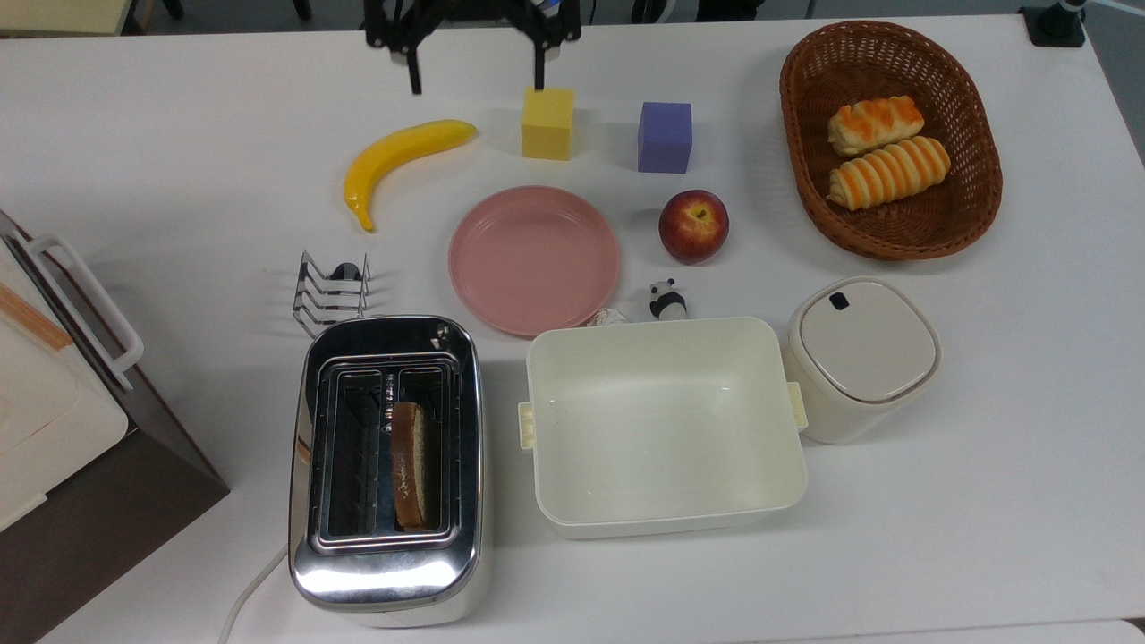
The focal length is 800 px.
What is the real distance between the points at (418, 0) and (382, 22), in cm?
3.3
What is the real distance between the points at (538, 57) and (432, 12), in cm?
8.6
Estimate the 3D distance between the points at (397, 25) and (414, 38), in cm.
2.1
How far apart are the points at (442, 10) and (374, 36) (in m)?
0.06
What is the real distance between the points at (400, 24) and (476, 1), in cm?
6.5
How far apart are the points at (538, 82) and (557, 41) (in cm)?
3.6
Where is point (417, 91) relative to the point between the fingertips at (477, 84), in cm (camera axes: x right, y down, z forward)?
-4.3, 1.0, -1.4
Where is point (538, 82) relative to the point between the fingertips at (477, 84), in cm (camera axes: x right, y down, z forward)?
4.7, 0.1, -0.9
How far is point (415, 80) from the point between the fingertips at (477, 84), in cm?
4.9
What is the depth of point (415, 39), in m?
0.56
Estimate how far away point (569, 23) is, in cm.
56.2
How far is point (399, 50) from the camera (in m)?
0.57
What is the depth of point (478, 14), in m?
0.55
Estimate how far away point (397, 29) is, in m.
0.57
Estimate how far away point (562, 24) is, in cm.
56.3
